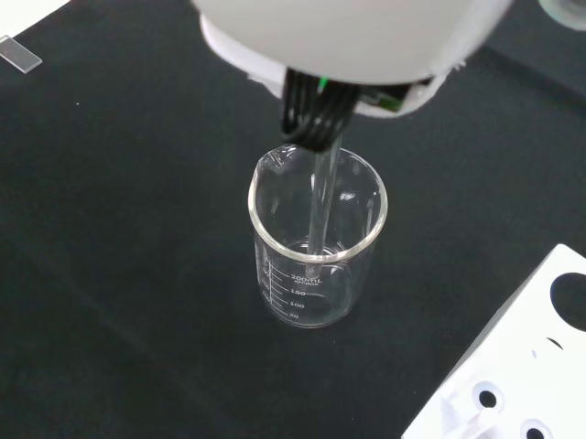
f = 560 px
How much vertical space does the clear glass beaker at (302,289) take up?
98 mm.
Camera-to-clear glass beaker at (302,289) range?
294 mm.
